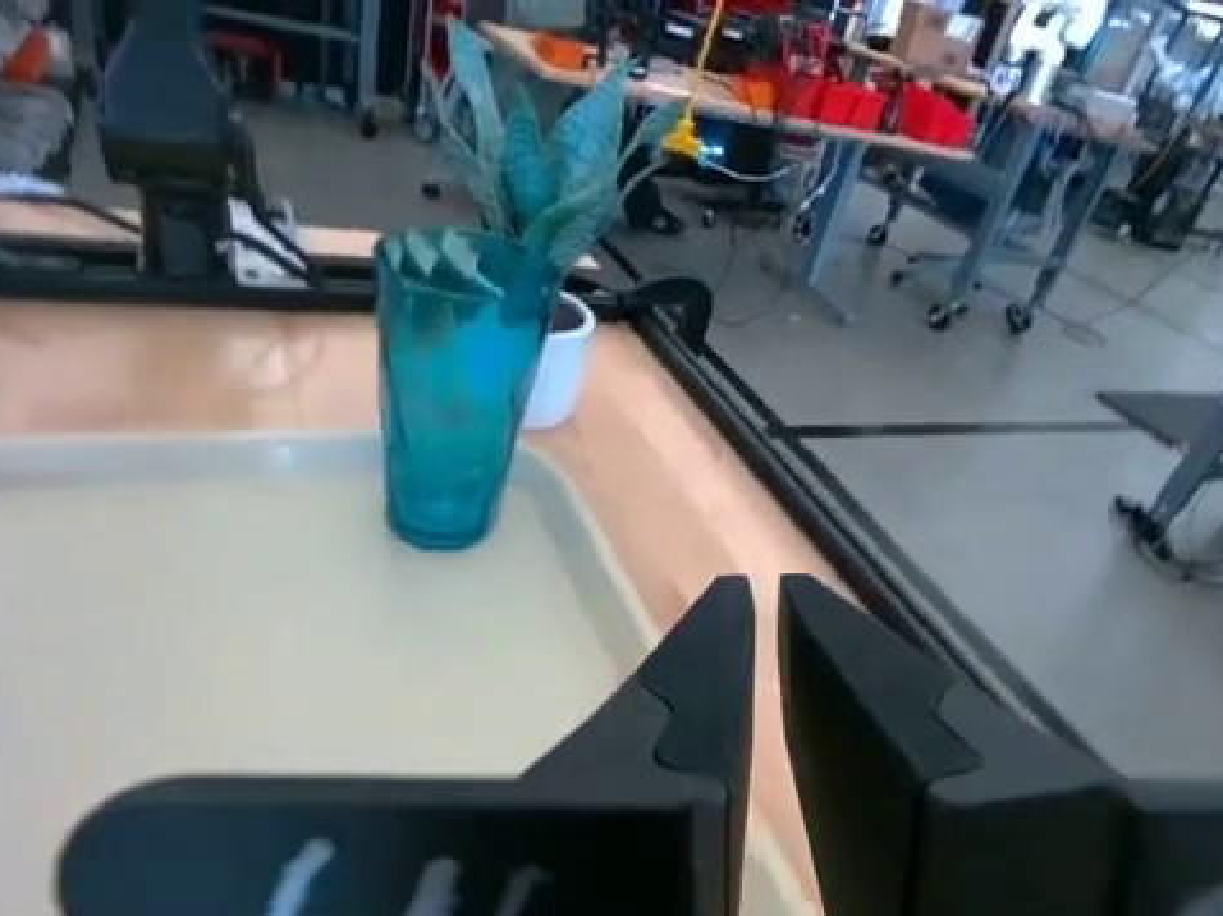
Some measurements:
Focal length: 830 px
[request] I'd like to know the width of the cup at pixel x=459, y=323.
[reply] Approx. 0.07 metres
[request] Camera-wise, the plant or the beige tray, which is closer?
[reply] The beige tray
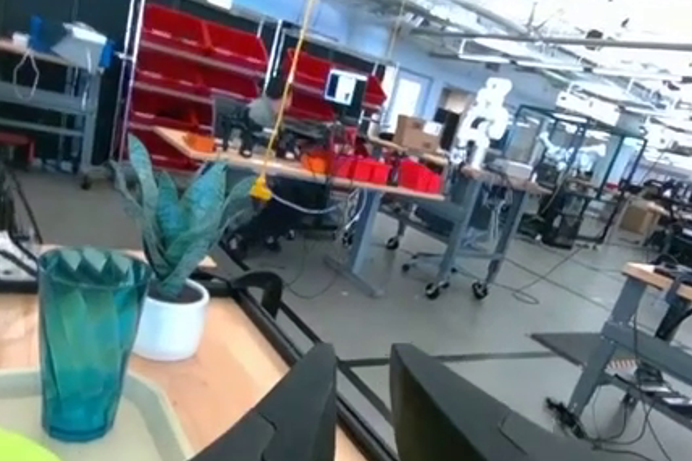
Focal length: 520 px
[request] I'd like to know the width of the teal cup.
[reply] Approx. 0.07 metres
